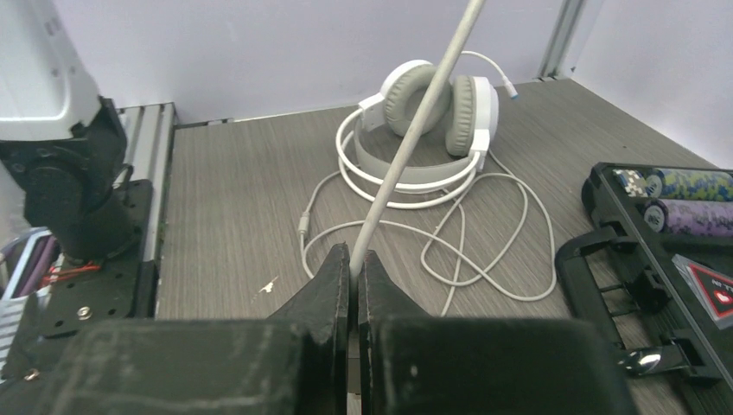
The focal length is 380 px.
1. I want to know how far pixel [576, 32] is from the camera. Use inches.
Roughly 27.5 in.
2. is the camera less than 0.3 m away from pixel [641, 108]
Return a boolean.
False
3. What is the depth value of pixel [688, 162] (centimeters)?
51.0 cm or so.
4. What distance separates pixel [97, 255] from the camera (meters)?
Close to 0.344 m.
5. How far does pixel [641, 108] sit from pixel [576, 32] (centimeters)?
Roughly 19.8 cm.
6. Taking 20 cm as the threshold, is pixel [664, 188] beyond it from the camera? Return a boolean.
True
